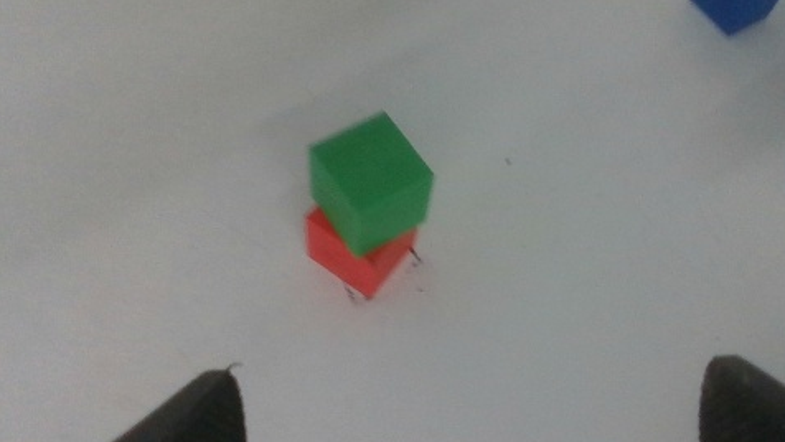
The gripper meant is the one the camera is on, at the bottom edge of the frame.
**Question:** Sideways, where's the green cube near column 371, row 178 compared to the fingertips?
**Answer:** The side-to-side move that centers the gripper on the green cube near column 371, row 178 is 0.044 m to the left.

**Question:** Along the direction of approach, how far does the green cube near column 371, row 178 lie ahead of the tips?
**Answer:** Looking down the gripper's axis, the fingertips are behind the green cube near column 371, row 178 by 0.289 m.

